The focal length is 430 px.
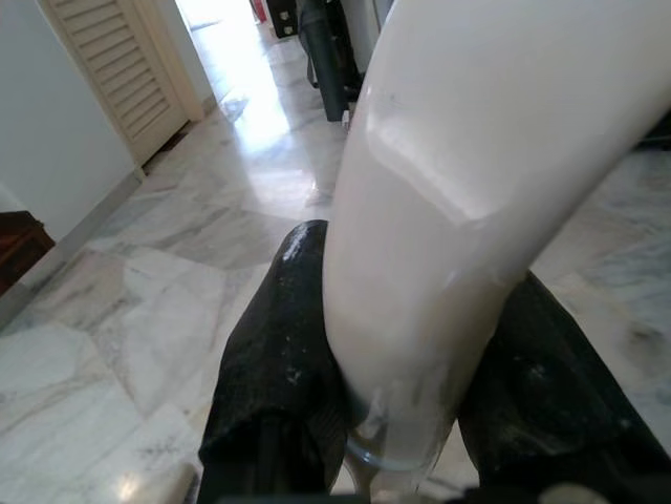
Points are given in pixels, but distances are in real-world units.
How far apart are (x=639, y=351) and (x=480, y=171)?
1021 mm

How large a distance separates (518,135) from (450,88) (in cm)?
1.2

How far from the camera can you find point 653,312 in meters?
0.909

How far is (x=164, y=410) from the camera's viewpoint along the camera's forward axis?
103.3cm

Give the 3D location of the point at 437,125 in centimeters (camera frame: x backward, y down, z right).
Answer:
(-6.5, -1.9, 1.6)

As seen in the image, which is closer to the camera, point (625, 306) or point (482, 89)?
point (482, 89)

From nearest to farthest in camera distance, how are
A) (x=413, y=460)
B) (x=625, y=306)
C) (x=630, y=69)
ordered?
(x=630, y=69)
(x=413, y=460)
(x=625, y=306)

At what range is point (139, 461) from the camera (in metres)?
0.951

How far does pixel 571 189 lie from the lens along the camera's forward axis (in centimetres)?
6.3

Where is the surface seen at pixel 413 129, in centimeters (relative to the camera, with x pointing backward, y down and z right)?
(-6.7, -1.9, 1.2)

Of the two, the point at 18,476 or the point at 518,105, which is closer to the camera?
the point at 518,105

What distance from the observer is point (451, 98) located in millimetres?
63

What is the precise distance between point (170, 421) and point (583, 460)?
1098mm

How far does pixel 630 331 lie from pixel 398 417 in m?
1.041

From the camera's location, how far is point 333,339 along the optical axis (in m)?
0.062

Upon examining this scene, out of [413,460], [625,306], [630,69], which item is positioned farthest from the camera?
[625,306]

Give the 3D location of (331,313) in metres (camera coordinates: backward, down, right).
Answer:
(-0.061, 0.009, 0.000)

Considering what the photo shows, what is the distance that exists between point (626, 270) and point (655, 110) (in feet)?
3.745

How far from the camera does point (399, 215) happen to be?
7.1 cm

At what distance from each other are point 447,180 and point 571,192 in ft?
0.061

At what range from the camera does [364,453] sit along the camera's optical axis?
7.4 cm

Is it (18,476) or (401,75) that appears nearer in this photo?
(401,75)

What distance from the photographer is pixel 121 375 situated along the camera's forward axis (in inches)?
45.38
